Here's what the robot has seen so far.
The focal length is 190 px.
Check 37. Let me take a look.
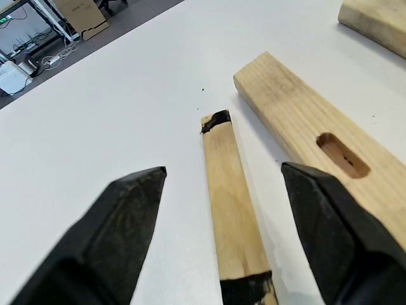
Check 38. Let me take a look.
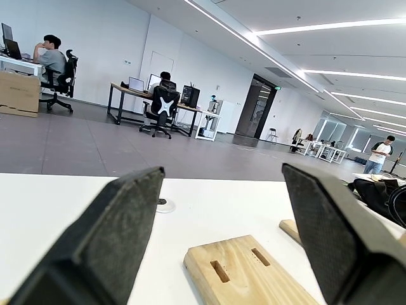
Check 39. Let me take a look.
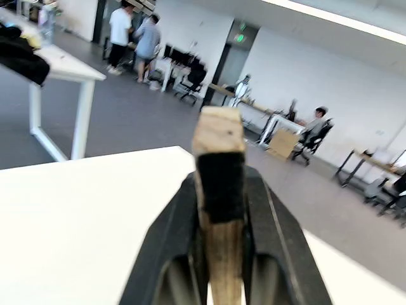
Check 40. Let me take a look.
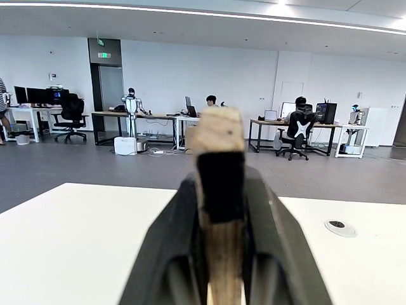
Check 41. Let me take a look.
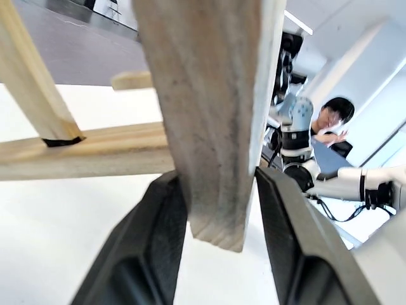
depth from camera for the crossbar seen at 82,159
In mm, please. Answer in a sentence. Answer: The distance from the camera to the crossbar seen at 82,159 comes out to 108 millimetres.
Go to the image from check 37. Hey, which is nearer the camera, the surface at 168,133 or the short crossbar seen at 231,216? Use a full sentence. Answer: Looking at the surface at 168,133 and the short crossbar seen at 231,216, what sits nearer the lens is the short crossbar seen at 231,216.
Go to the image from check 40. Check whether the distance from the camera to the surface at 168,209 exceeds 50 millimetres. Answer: yep
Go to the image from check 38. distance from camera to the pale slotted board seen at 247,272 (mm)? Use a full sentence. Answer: The distance between the lens and the pale slotted board seen at 247,272 is 277 millimetres.
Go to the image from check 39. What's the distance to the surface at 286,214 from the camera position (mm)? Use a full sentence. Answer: The distance between the lens and the surface at 286,214 is 61 millimetres.
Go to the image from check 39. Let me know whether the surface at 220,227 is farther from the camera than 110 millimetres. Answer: nope
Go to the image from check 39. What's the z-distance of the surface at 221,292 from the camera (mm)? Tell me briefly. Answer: The depth at the surface at 221,292 is 77 millimetres.
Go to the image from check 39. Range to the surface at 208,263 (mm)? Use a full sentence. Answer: The image puts the surface at 208,263 at a depth of 70 millimetres.
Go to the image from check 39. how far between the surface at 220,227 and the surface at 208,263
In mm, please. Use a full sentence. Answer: A string stretched from the surface at 220,227 to the surface at 208,263 would measure 18 millimetres.
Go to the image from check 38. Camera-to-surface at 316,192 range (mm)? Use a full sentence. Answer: Measured from the camera, the surface at 316,192 is 66 millimetres away.
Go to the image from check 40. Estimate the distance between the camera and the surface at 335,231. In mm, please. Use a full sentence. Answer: The surface at 335,231 lies at roughly 431 millimetres from the camera.
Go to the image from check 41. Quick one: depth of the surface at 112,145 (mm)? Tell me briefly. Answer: The depth of the surface at 112,145 is 102 millimetres.
